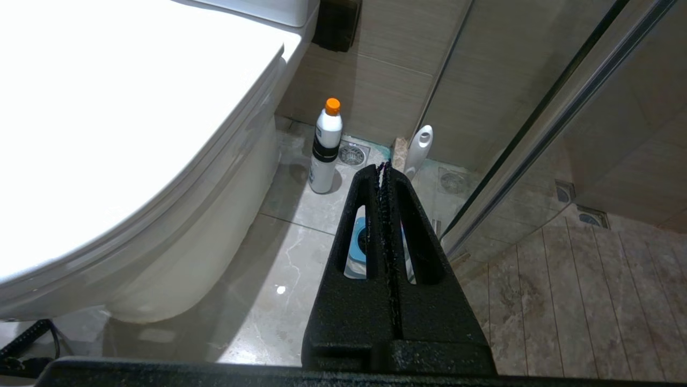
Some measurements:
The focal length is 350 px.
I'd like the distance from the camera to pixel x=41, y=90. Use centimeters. 39.2 centimetres
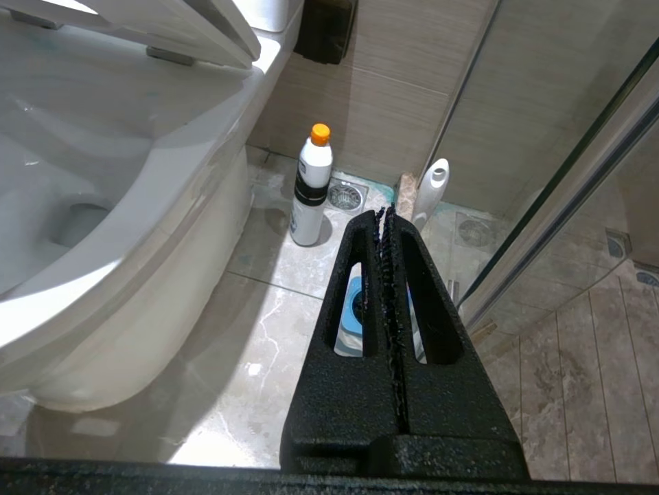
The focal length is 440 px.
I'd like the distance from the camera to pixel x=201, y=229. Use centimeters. 68.6 centimetres
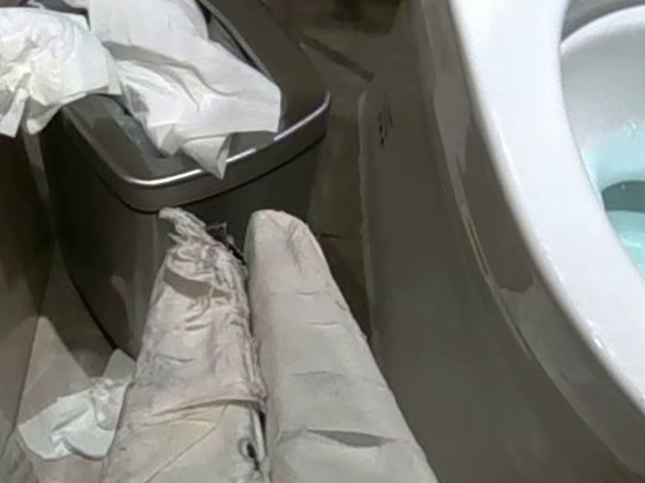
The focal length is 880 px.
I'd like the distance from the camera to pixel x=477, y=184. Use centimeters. 47.7 centimetres
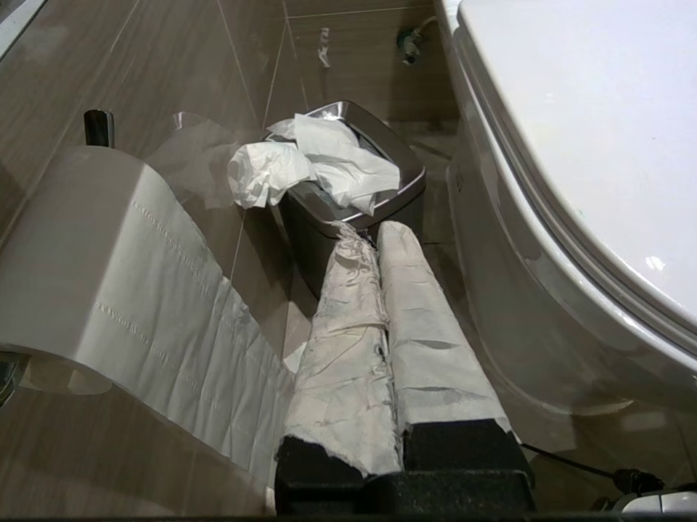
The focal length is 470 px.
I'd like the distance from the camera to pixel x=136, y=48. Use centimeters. 38.2 centimetres
